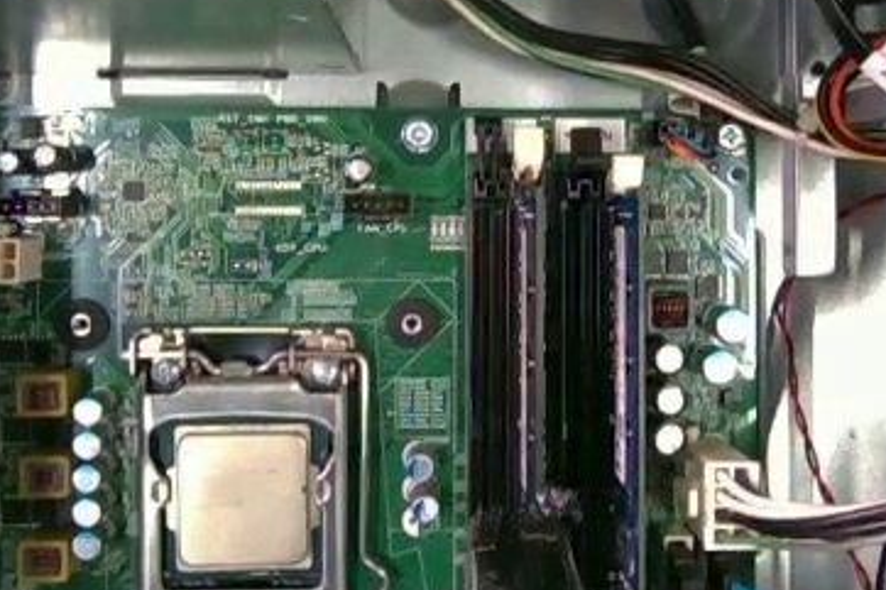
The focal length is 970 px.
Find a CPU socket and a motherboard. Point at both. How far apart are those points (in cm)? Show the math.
CPU socket: at (243, 441), depth ≈ 21.4 cm
Motherboard: at (96, 392), depth ≈ 21.8 cm
Offset across the image ≈ 3.5 cm
Depth offset = 21.8 − 21.4 = 0.4 cm
Total distance = √(offset across the image² + depth offset²) = √(3.5² + 0.4²) = 3.5 cm
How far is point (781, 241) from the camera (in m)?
0.23
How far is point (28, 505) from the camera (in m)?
0.22
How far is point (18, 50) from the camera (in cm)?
19.4
